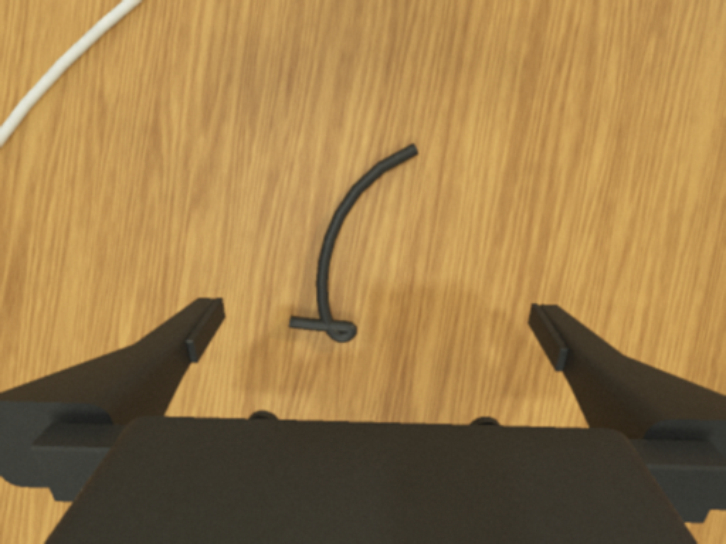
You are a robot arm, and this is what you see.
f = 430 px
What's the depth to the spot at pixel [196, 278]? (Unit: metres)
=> 0.21 metres
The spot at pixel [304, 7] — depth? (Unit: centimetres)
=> 20 centimetres
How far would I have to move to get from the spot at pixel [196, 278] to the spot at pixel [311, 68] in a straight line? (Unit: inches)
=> 4 inches
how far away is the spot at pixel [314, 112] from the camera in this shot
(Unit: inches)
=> 8 inches
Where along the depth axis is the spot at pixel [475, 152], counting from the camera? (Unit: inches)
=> 8 inches
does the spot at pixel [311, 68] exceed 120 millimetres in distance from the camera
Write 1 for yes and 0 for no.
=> 1
